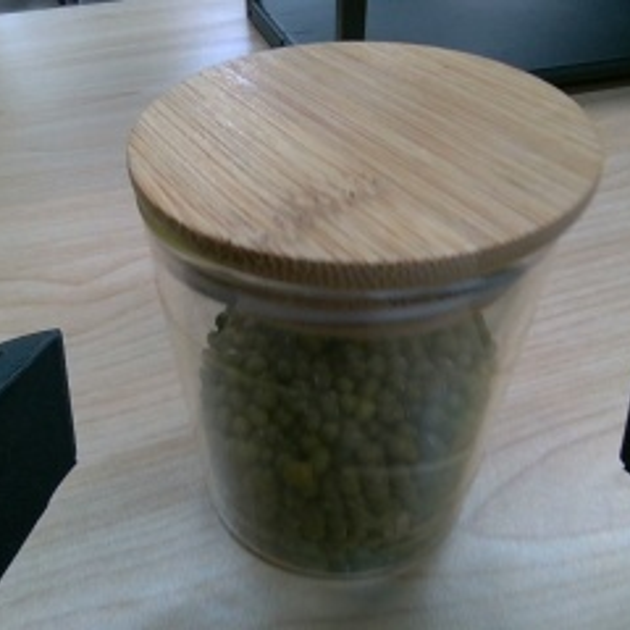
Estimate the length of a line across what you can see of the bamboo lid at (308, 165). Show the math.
Real size ≈ 6.2 cm
Edge pixels: (129, 165), (599, 165)
Size in the image = 599 − 129 = 470 px
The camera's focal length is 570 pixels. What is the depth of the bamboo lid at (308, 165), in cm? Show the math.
Depth = focal length × real size / size in the image = 570 × 6.2 / 470 = 7.5 cm
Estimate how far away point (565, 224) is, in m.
0.07
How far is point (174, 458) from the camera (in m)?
0.14
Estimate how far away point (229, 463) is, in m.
0.10
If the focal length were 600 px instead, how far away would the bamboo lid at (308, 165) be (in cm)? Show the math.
Depth = focal length × real size / size in the image = 600 × 6.2 / 470 = 7.9 cm
